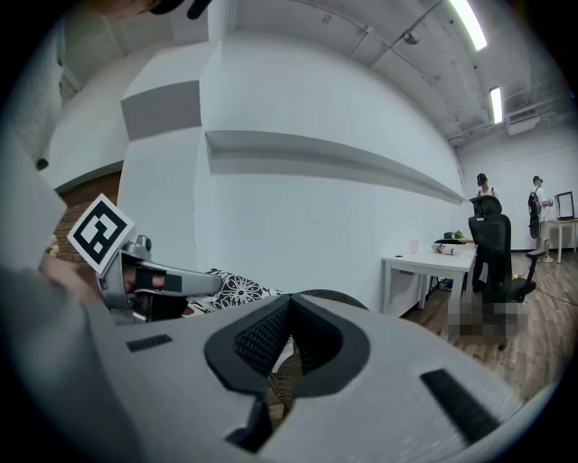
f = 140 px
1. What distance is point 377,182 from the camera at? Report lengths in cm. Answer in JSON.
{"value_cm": 99.7}
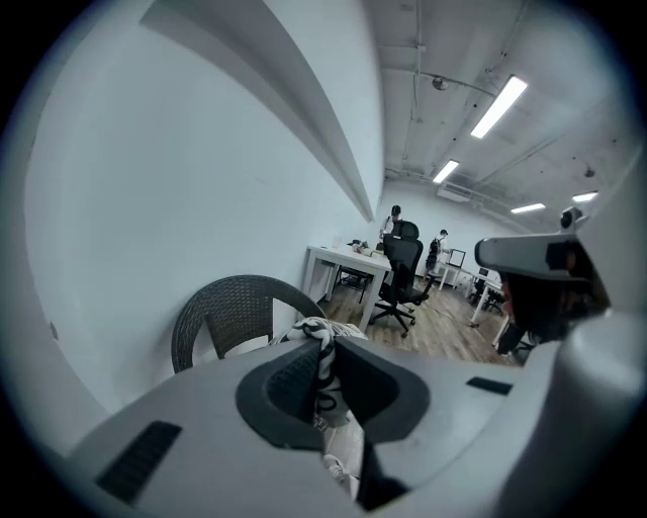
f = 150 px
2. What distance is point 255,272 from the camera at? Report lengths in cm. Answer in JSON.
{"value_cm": 67.3}
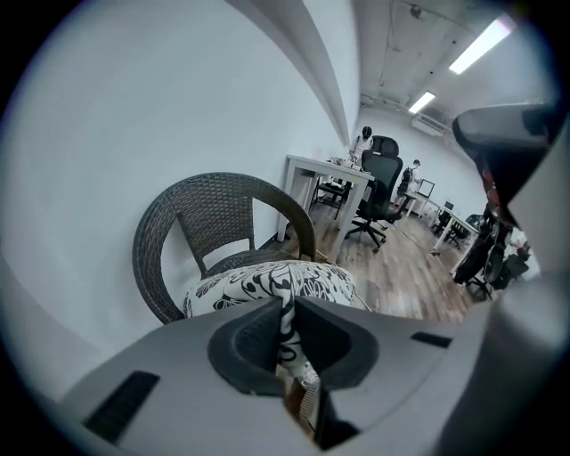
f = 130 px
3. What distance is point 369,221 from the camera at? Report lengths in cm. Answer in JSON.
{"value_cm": 159.2}
